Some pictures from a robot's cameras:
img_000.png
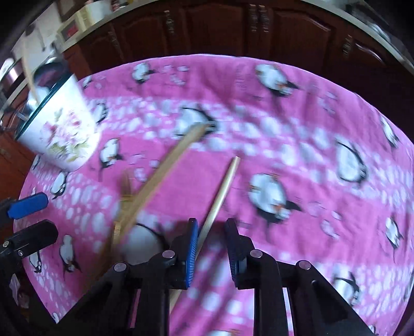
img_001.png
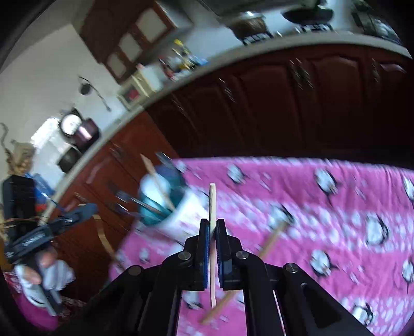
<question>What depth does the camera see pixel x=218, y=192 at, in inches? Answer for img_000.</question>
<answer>Approximately 5.5 inches.</answer>
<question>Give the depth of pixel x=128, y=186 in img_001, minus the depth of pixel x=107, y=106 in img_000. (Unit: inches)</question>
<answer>37.2 inches.</answer>
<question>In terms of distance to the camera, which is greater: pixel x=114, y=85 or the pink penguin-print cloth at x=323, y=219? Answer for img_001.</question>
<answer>Pixel x=114, y=85.</answer>
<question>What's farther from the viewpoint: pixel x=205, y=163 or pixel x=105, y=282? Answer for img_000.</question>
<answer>Pixel x=205, y=163.</answer>
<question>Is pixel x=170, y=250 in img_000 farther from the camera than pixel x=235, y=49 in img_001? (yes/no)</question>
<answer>No.</answer>
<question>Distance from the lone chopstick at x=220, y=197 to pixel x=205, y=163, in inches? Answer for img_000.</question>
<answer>Approximately 1.6 inches.</answer>
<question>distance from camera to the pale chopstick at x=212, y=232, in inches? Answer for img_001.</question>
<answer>Approximately 4.5 inches.</answer>
